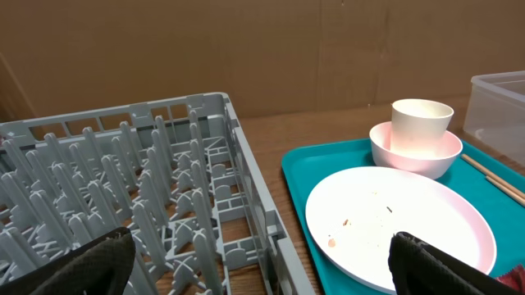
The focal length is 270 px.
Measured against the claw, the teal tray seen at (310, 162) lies right.
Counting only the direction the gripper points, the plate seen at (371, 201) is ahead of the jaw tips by 20.0 cm.
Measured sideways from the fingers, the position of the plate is 13.6 cm to the right.
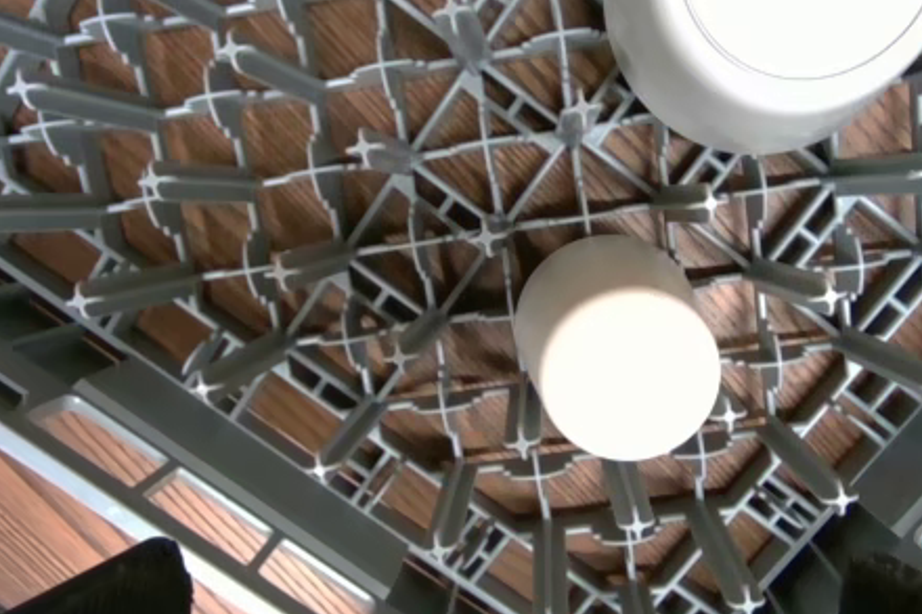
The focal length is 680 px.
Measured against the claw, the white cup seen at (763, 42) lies right.
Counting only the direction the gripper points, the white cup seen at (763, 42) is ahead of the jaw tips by 16.3 cm.
